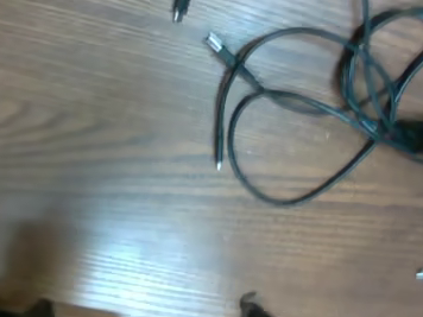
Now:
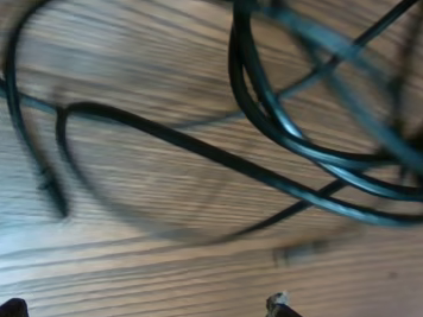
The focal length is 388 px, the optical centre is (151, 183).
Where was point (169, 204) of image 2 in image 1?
[338, 156]
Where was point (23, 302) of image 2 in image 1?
on the gripper
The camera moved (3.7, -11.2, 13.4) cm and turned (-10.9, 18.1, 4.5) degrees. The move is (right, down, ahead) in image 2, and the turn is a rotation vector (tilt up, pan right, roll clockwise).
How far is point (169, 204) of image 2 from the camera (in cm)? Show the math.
Same point in image 1: (338, 156)
Lens distortion: small
Corrected for the turn = (338, 156) rotated by (10.9, -18.1, -4.5) degrees = (201, 76)
Shift in y = 76 - 204 = -128 px
Pixels from centre = 76 - 183 = -107 px
Depth = (focal length * move down - pixels from centre * move ahead) / shift = (388 * (-11.2) - (-107) * 13.4) / (-128) = (-4345.6 - (-1433.8)) / (-128) = -2911.8 / (-128) = 22.7 cm
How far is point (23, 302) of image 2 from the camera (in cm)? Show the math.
Same point in image 1: it moves with the camera, so can't triangulate
Depth by eye ~ 9.2 cm
